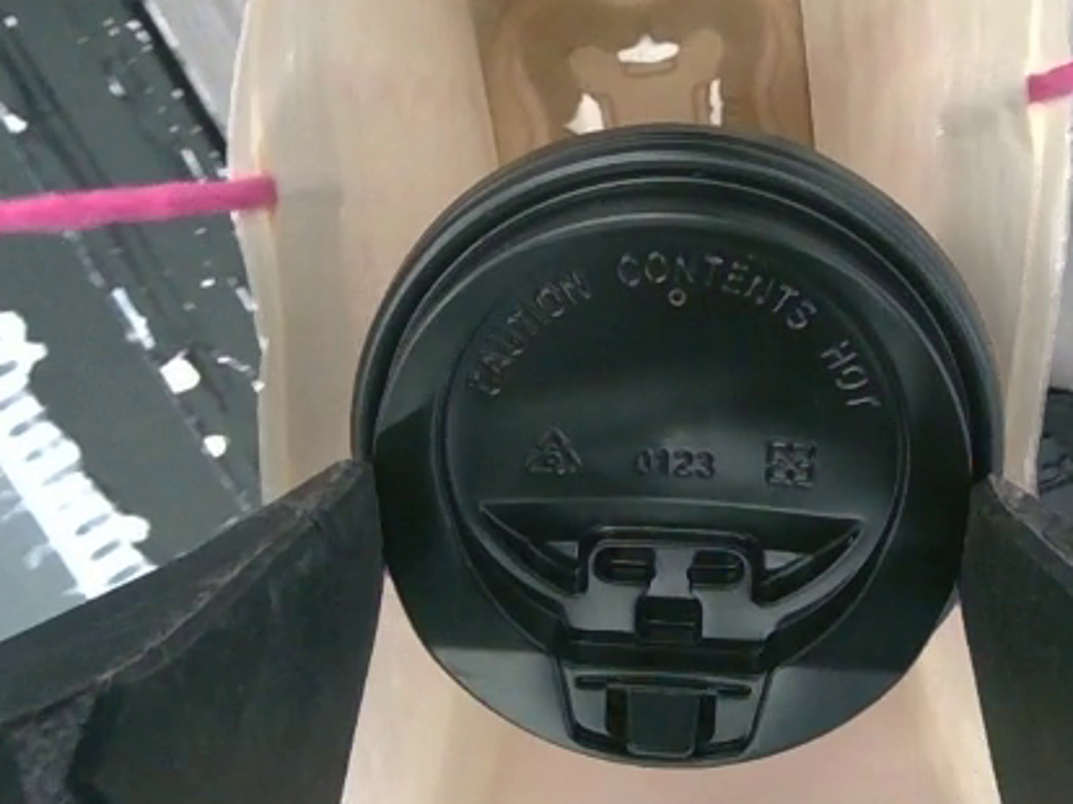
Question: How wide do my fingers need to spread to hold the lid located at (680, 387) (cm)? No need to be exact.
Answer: About 8 cm.

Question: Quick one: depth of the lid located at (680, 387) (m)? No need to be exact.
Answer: Close to 0.14 m.

